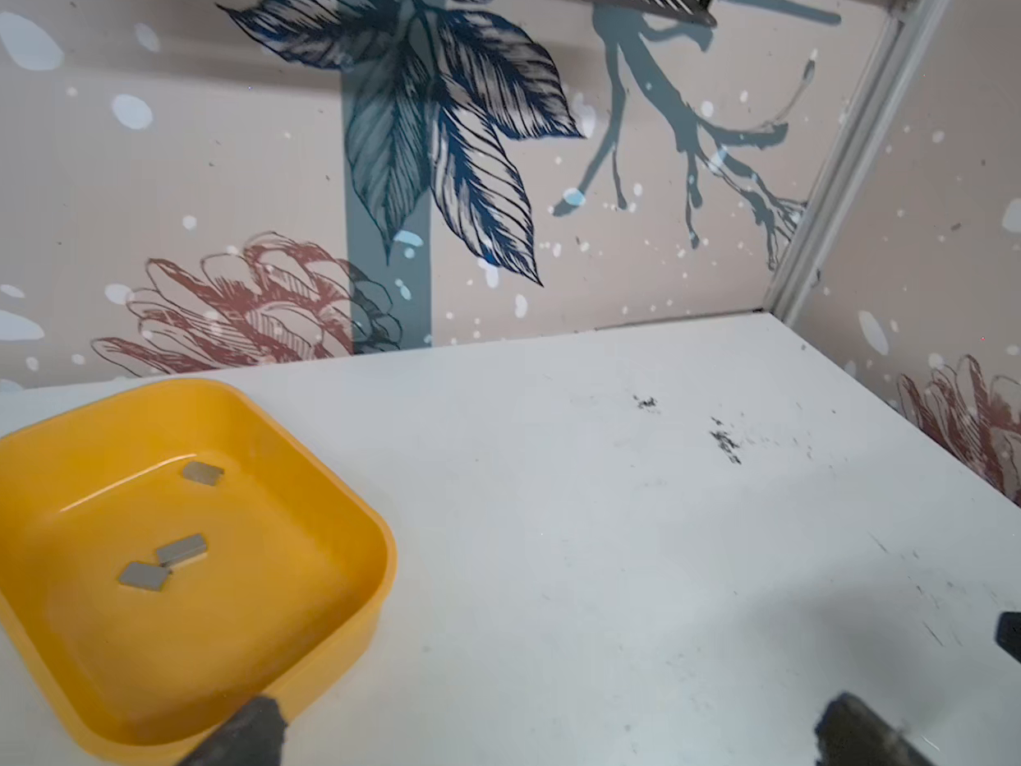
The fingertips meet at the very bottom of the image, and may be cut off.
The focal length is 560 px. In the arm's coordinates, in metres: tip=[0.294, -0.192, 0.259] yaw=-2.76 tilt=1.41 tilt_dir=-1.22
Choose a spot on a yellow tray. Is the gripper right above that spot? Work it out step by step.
Yellow tray: pixel (351, 648)
Going straight down, the gripper lands: below the picture
Offset right in the picture: about -0.070 m
Offset up in the picture: about 0.134 m
Picture right, in the arm's axes = (cos(yaw), sin(yaw)) = (cos(-2.76), sin(-2.76)) = (-0.928, -0.372)
Picture up, in the arm's axes = (-sin(yaw), cos(yaw)) = (0.372, -0.928)
Move = offset right * picture right + offset up * picture up = -0.070 * (-0.928, -0.372) + 0.134 * (0.372, -0.928) = (0.115, -0.098) m
New position = tip + move = (0.294, -0.192) + (0.115, -0.098) = (0.409, -0.290) m
Length of the move = sqrt(0.115^2 + (-0.098)^2) = 0.151 m
Lined up (within 0.02 m)? 0.151 >= 0.02, so no
